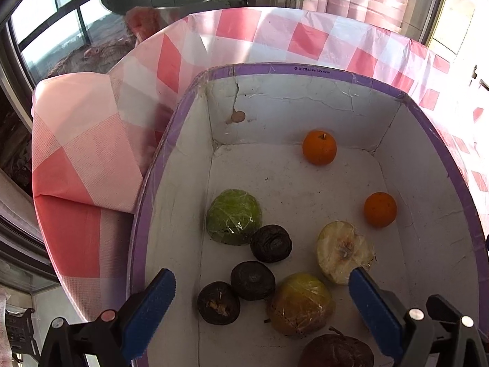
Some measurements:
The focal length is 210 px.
width of the green fruit seen at (233, 216)? Use cm.
5.5 cm

What's the range from the camera to the dark brown apple seen at (335, 363)? Use cm.
11.9 cm

